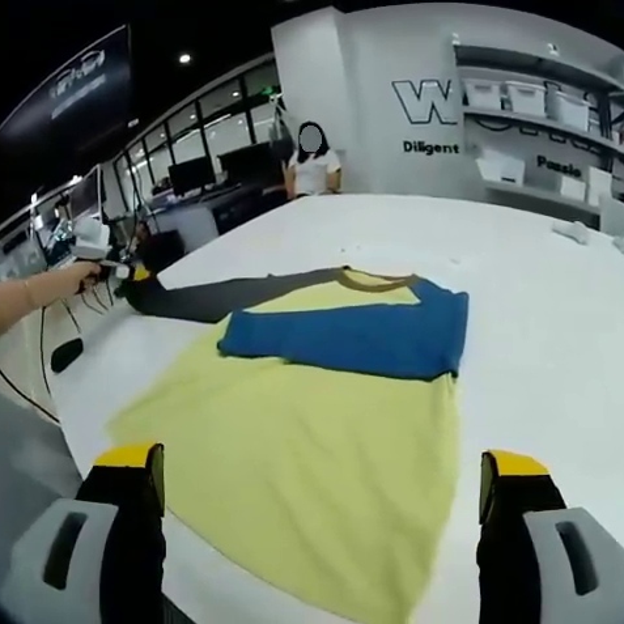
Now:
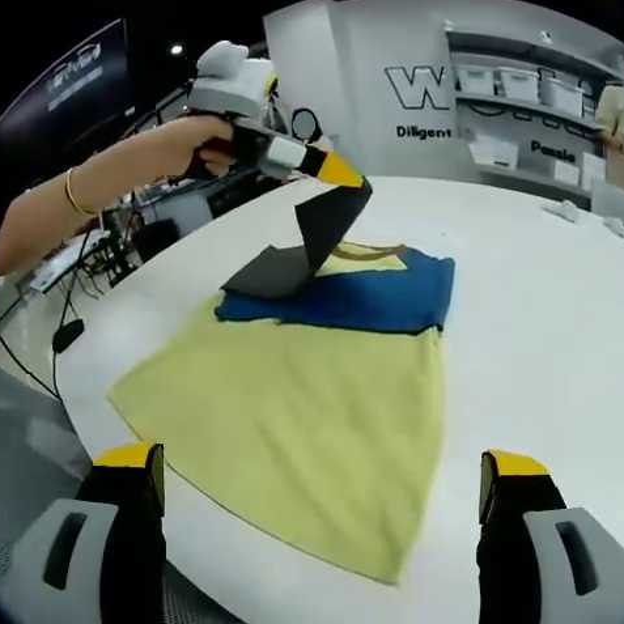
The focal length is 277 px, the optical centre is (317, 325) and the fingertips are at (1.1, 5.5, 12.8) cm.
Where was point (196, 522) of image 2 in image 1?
[198, 568]
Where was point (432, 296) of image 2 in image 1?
[446, 336]
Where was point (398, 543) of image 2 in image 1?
[406, 598]
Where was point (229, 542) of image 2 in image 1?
[233, 589]
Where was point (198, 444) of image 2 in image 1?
[200, 489]
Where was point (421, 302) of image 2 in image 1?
[435, 343]
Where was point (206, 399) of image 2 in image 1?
[208, 444]
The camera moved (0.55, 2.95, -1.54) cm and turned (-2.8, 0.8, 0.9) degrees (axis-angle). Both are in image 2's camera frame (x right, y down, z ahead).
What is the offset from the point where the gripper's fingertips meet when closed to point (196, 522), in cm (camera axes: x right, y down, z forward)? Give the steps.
Same point in image 1: (198, 568)
Lens distortion: too large to triangulate
Depth ~ 15.8 cm
Right of the camera ~ -9.3 cm
Down from the camera ~ 15.1 cm
Offset = (right, down, depth) - fingertips = (-9.3, 15.1, 15.8) - (1.1, 5.5, 12.8) = (-10.4, 9.6, 3.0) cm
Would closing now pinch that exact spot? no
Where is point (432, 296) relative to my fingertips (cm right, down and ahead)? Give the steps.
Same point in image 1: (446, 336)
Lens distortion: too large to triangulate
Depth ~ 31.1 cm
Right of the camera ~ 13.8 cm
Down from the camera ~ -3.5 cm
Offset = (right, down, depth) - fingertips = (13.8, -3.5, 31.1) - (1.1, 5.5, 12.8) = (12.7, -9.0, 18.3) cm
Would closing now pinch that exact spot? no
